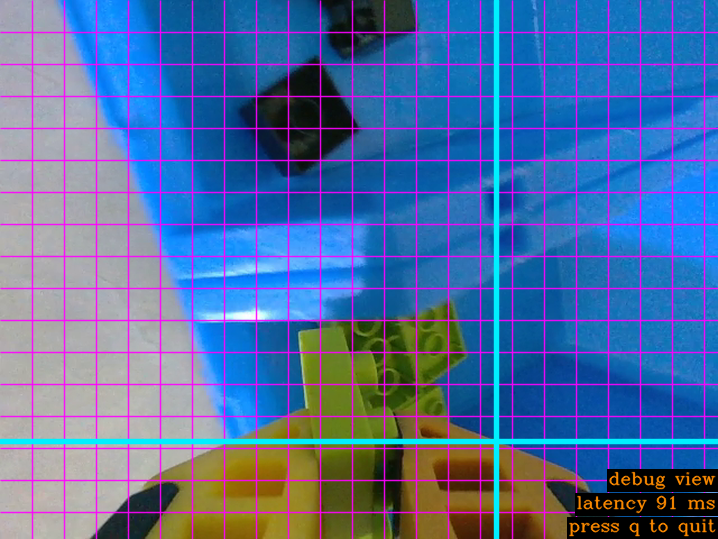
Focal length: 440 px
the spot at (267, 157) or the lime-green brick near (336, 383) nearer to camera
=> The lime-green brick near (336, 383).
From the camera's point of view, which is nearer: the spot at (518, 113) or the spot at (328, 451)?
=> The spot at (328, 451).
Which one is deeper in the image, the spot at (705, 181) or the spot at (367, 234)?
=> The spot at (705, 181).
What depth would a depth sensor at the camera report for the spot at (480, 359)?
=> 0.26 m.
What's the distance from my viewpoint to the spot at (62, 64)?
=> 0.14 m.
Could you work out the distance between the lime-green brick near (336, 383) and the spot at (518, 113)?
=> 0.21 m.
